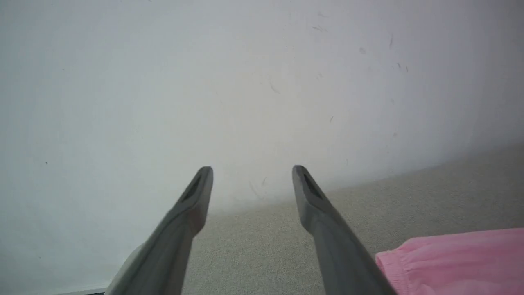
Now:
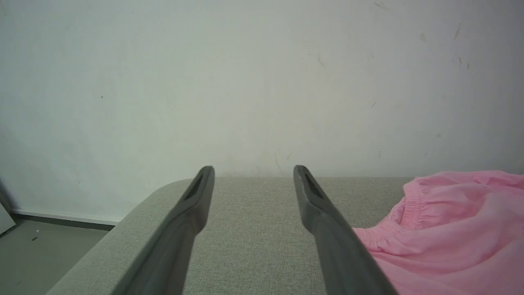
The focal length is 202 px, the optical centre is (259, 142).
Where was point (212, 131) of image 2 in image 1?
[179, 174]
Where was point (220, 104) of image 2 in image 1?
[182, 146]
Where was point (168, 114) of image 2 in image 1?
[127, 166]
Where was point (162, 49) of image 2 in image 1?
[105, 101]
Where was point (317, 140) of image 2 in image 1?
[287, 161]
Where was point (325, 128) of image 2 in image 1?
[292, 148]
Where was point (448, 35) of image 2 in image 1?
[384, 44]
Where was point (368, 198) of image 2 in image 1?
[347, 216]
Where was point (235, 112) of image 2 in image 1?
[200, 151]
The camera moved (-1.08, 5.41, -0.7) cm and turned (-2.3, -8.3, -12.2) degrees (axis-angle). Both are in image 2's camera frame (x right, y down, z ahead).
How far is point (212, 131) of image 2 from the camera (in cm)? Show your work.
In image 1: (179, 174)
Lens distortion: small
With the camera's turn undone = (179, 174) rotated by (2.3, 8.3, 12.2) degrees = (207, 151)
Shift in y = 151 - 131 = 20 px
Pixels from centre = 151 - 142 = 9 px
Depth = (focal length * move down - pixels from centre * move ahead) / shift = (202 * 5.41 - 9 * (-0.7)) / 20 = (1092.82 - (-6.3)) / 20 = 1099.12 / 20 = 55.0 cm
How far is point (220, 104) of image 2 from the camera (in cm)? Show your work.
In image 1: (182, 146)
Lens distortion: small
With the camera's turn undone = (182, 146) rotated by (2.3, 8.3, 12.2) degrees = (215, 125)
Shift in y = 125 - 104 = 21 px
Pixels from centre = 125 - 142 = -17 px
Depth = (focal length * move down - pixels from centre * move ahead) / shift = (202 * 5.41 - (-17) * (-0.7)) / 21 = (1092.82 - 11.9) / 21 = 1080.92 / 21 = 51.5 cm
